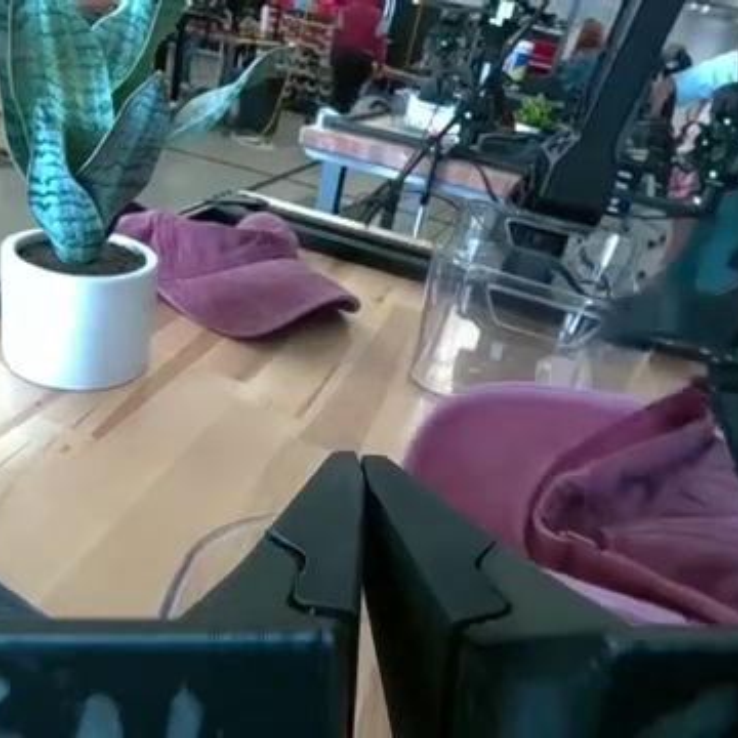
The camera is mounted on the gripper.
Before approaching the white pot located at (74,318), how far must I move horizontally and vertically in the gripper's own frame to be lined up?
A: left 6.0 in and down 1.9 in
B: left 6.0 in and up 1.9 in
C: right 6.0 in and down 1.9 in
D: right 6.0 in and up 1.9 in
A
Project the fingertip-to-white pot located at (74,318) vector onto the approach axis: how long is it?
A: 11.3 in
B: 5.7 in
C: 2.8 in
A
